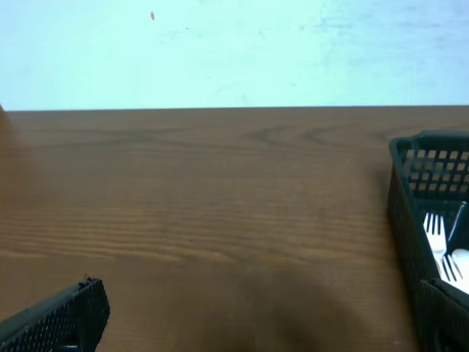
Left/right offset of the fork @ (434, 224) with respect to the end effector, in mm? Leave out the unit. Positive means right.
204
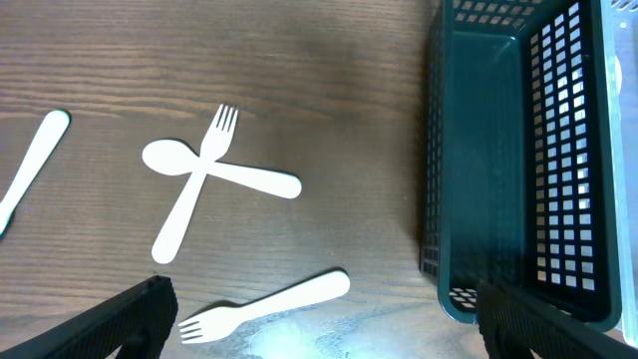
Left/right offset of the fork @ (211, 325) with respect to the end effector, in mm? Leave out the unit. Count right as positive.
-99
